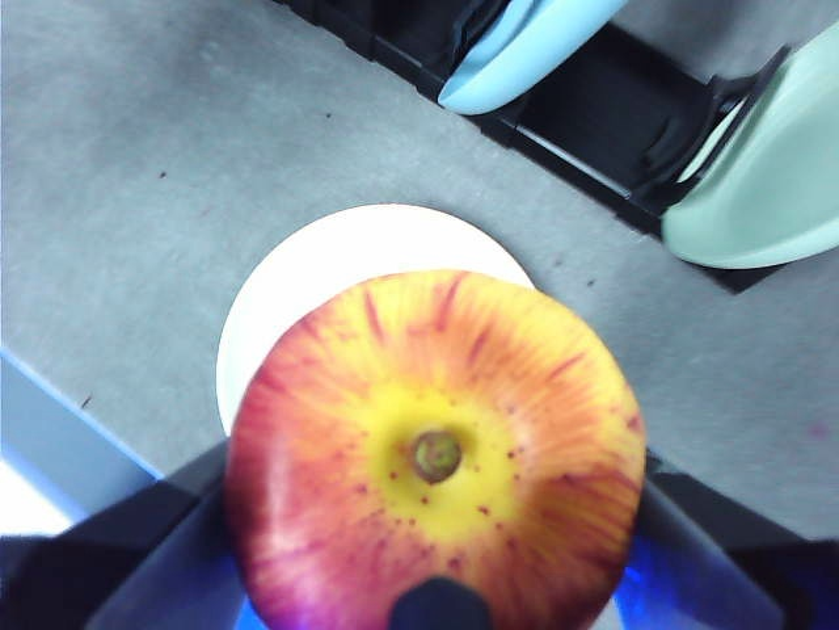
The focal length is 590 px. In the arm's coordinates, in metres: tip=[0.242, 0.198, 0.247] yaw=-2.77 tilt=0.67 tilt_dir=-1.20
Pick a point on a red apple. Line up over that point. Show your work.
Red apple: at (435, 453)
Spot straight below the gripper: (429, 427)
Offset right in the picture ~ 0.001 m
Offset up in the picture ~ -0.009 m
Picture right, in the arm's axes = (cos(yaw), sin(yaw)) = (cos(-2.77), sin(-2.77)) = (-0.932, -0.363)
Picture up, in the arm's axes = (-sin(yaw), cos(yaw)) = (0.363, -0.932)
Move = offset right * picture right + offset up * picture up = 0.001 * (-0.932, -0.363) + (-0.009) * (0.363, -0.932) = (-0.004, 0.008) m
Target = tip + move = (0.242, 0.198) + (-0.004, 0.008) = (0.238, 0.206) m
Distance to move = sqrt((-0.004)**2 + 0.008**2) = 0.009 m
Lined up before moving (within 0.02 m)? 0.009 < 0.02, so yes
